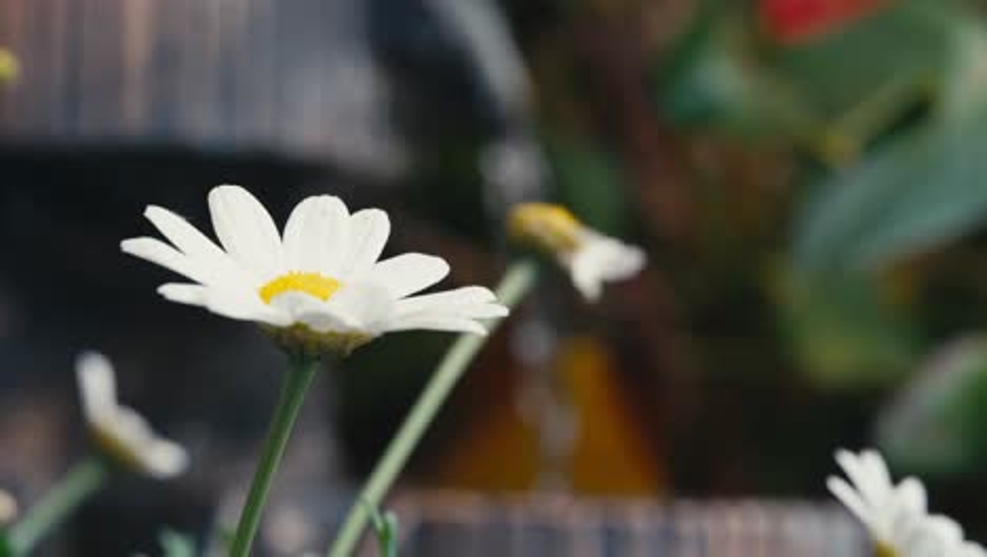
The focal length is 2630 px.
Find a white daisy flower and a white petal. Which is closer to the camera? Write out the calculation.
White daisy flower: at (308, 275), depth ≈ 29.3 cm
White petal: at (226, 302), depth ≈ 26.3 cm
Comparison: 26.3 < 29.3
Answer: white petal
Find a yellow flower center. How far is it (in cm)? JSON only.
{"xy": [300, 285], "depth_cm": 28.8}
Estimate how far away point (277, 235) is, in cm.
29.7
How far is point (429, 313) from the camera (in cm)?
27.5
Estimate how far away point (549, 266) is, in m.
0.424
